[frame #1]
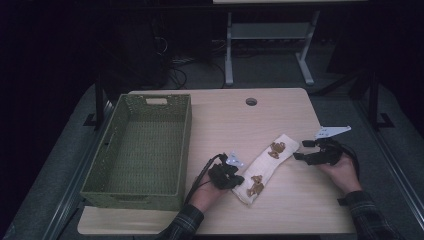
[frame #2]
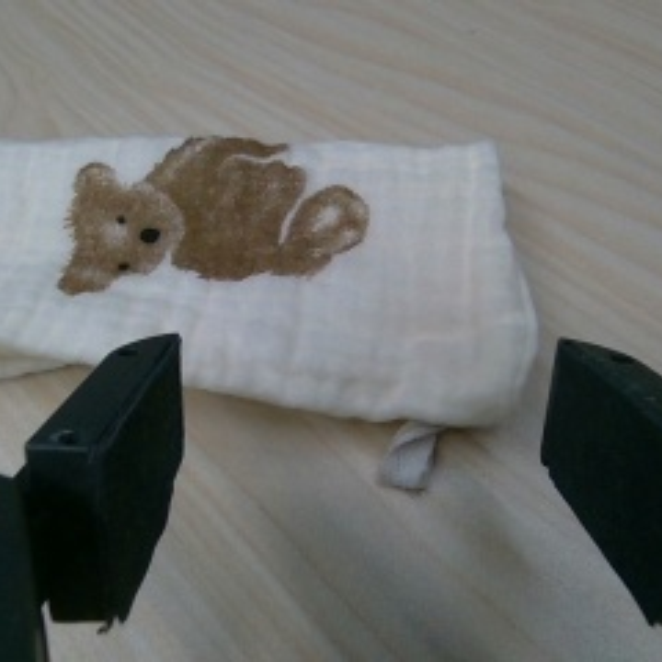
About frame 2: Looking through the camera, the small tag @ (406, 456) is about 0.13 m away.
